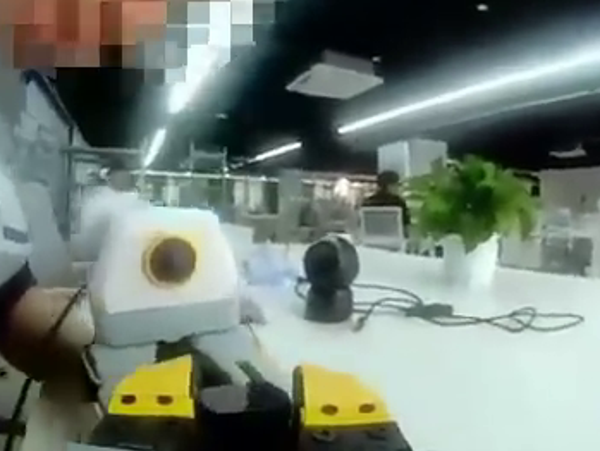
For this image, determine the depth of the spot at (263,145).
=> Its depth is about 5.66 m.
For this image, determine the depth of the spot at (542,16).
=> Its depth is about 2.38 m.
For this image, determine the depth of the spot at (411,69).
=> Its depth is about 3.91 m.
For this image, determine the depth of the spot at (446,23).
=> Its depth is about 2.87 m.
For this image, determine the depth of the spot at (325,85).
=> Its depth is about 4.33 m.
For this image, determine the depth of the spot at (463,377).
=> Its depth is about 0.37 m.
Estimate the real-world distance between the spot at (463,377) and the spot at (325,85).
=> roughly 4.40 m
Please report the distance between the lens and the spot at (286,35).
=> Somewhere near 3.40 m.
